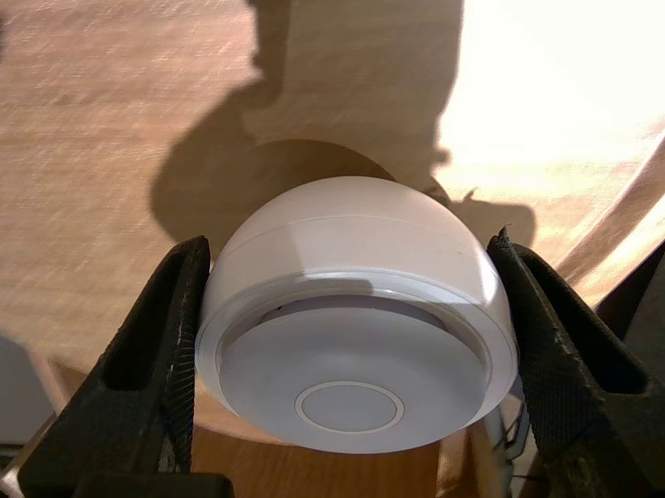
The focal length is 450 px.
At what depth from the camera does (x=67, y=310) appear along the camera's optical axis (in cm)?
18.9

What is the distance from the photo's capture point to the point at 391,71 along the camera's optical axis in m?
0.125

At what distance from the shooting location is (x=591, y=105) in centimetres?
11.9

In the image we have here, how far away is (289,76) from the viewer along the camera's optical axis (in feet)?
0.430

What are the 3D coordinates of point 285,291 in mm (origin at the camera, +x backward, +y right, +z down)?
(-81, -9, 8)

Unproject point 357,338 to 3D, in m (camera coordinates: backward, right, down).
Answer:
(-0.083, 0.005, 0.017)

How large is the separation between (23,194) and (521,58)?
17.6 cm

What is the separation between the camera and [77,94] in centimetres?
14.2

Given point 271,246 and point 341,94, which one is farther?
point 341,94

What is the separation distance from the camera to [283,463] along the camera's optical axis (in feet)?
1.192

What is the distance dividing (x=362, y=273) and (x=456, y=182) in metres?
0.071

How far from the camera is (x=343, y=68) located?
0.419 ft

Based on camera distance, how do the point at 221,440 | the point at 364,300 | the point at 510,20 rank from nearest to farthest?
the point at 364,300, the point at 510,20, the point at 221,440

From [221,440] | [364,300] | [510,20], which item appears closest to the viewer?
[364,300]

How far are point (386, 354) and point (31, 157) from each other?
0.491 feet

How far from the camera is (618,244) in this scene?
13.3 centimetres

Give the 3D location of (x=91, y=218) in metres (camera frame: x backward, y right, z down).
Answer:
(-0.164, -0.092, -0.011)

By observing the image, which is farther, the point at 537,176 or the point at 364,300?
the point at 537,176

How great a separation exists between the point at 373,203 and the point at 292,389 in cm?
4.3

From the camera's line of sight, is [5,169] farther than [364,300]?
Yes

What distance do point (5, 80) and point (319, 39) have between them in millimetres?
109

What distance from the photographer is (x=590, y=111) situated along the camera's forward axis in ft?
0.394

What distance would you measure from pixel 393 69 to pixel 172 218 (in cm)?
9.0
